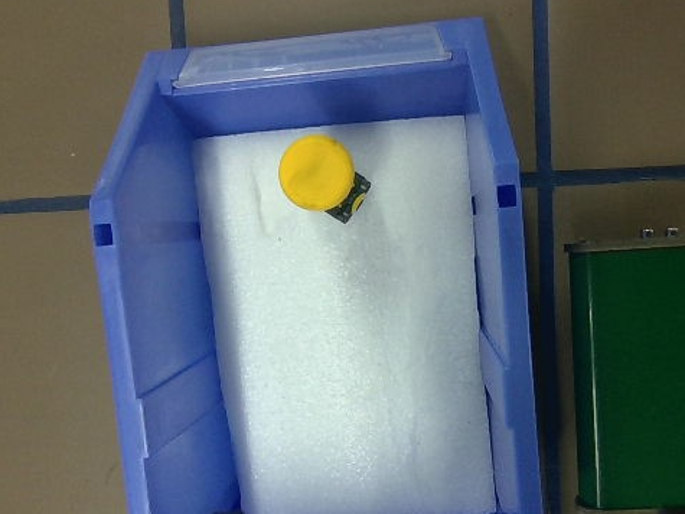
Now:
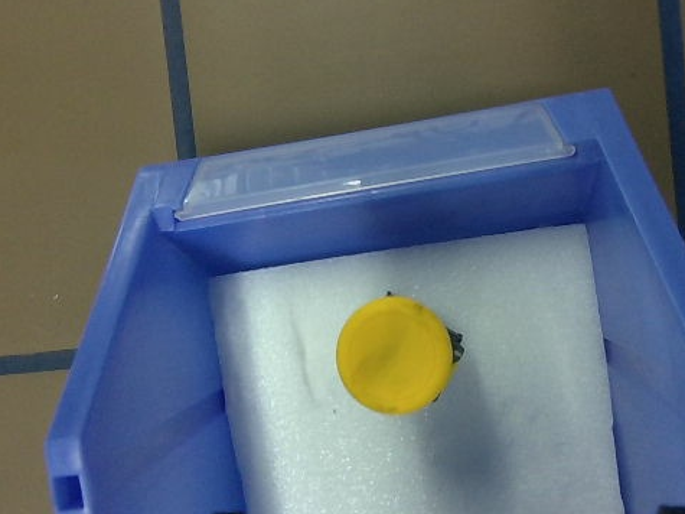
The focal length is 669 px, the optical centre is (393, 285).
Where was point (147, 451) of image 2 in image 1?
[150, 234]
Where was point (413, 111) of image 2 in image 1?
[349, 30]
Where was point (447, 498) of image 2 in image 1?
[357, 305]
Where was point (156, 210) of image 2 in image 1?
[159, 79]
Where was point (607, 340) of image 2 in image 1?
[473, 196]
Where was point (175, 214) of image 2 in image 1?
[172, 83]
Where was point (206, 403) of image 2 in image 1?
[188, 226]
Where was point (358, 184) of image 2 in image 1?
[302, 69]
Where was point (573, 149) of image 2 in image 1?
[450, 54]
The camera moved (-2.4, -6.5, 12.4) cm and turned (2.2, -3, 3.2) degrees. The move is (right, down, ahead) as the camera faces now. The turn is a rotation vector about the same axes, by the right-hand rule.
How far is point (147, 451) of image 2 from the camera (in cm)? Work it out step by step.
Same point in image 1: (150, 234)
Lens distortion: small
Without the rotation = (150, 234) rotated by (-2.2, 3, -3.2) degrees = (188, 273)
Parallax in y = 273 - 451 = -178 px
Pixels from centre = 273 - 285 = -12 px
Depth = (focal length * move down - pixels from centre * move ahead) / parallax = (669 * (-6.5) - (-12) * 12.4) / (-178) = (-4348.5 - (-148.8)) / (-178) = -4199.7 / (-178) = 23.6 cm
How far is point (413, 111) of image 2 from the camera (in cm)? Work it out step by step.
Same point in image 1: (349, 30)
Lens distortion: small
Without the rotation = (349, 30) rotated by (-2.2, 3, -3.2) degrees = (371, 61)
Parallax in y = 61 - 111 = -50 px
Pixels from centre = 61 - 285 = -224 px
Depth = (focal length * move down - pixels from centre * move ahead) / parallax = (669 * (-6.5) - (-224) * 12.4) / (-50) = (-4348.5 - (-2777.6)) / (-50) = -1570.9 / (-50) = 31.4 cm
